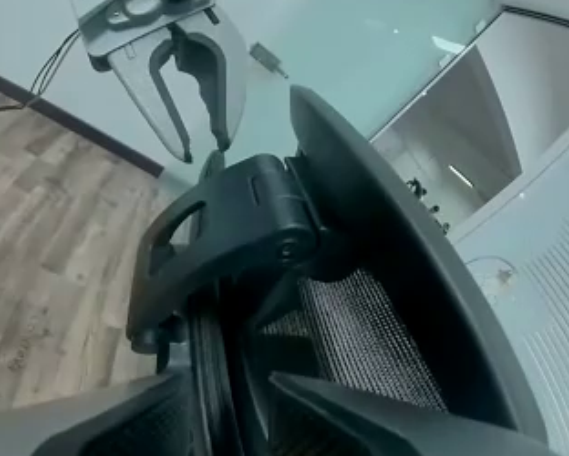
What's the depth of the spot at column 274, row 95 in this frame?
144.1 cm
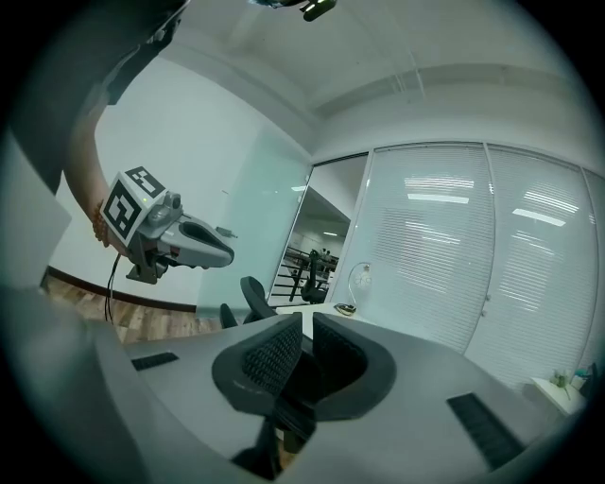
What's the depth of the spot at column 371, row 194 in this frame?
119.3 cm
